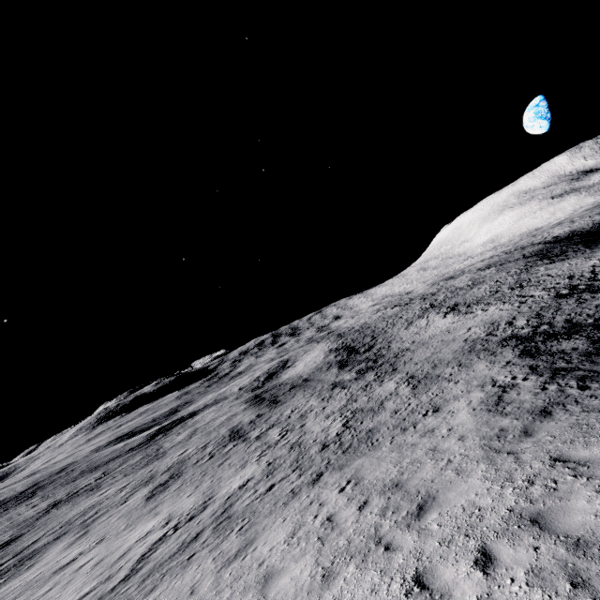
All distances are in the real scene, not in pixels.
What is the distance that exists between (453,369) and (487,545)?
1813 cm

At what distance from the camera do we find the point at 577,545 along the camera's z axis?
165 inches

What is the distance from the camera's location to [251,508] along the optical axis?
12.4 metres

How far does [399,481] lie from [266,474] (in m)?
9.46

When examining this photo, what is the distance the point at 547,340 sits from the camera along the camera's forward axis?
19.6m

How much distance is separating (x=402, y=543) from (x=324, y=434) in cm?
1314

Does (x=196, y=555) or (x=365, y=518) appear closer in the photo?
(x=365, y=518)

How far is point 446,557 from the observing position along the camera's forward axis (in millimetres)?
5074

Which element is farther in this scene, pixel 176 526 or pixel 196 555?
pixel 176 526

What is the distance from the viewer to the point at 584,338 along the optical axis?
17000 millimetres

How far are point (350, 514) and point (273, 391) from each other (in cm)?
3892

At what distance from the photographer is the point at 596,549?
157 inches

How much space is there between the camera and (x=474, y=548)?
4965 millimetres

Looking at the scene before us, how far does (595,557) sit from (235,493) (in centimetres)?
1493

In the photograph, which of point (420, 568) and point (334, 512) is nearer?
point (420, 568)

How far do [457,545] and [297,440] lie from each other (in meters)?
16.0

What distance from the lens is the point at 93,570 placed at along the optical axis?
13.8 metres

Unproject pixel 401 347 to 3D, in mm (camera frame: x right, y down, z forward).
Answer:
(13615, 6337, 40156)

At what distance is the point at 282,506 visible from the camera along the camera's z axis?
1115 centimetres

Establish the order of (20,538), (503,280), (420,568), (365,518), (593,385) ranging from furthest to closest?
(503,280)
(20,538)
(593,385)
(365,518)
(420,568)

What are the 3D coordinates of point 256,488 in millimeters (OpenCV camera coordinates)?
(-2129, 9224, 14648)

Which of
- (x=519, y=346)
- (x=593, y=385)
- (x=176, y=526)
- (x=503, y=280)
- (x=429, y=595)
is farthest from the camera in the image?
(x=503, y=280)

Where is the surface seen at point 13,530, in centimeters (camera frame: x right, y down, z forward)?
(-2872, 2308, 3008)
